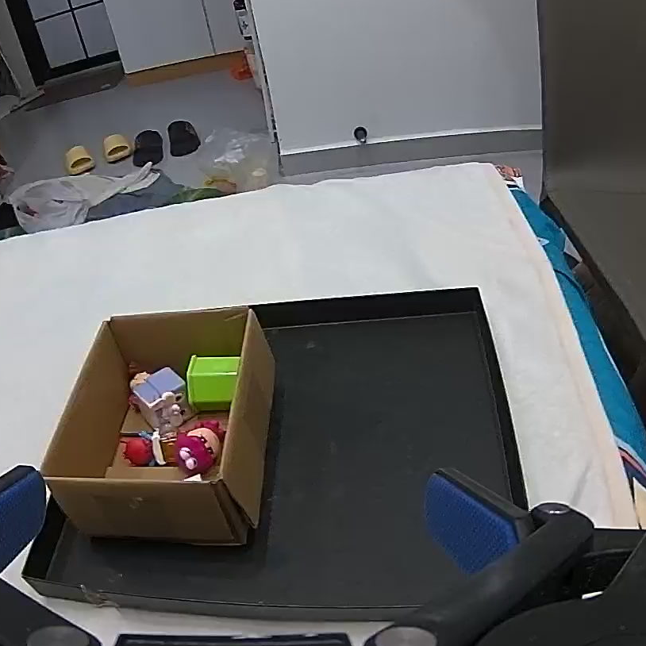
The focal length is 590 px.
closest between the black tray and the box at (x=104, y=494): box
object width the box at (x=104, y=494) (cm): 17.3
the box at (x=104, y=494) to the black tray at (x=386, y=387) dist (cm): 29.2
